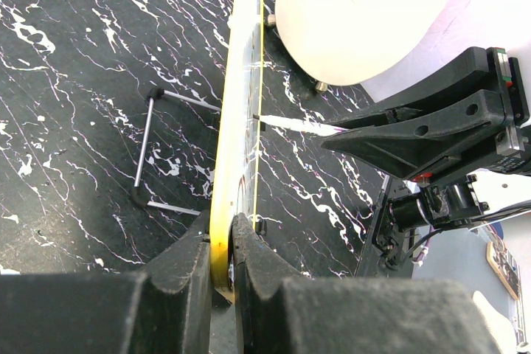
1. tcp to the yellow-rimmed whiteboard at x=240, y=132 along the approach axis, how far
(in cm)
1.4 cm
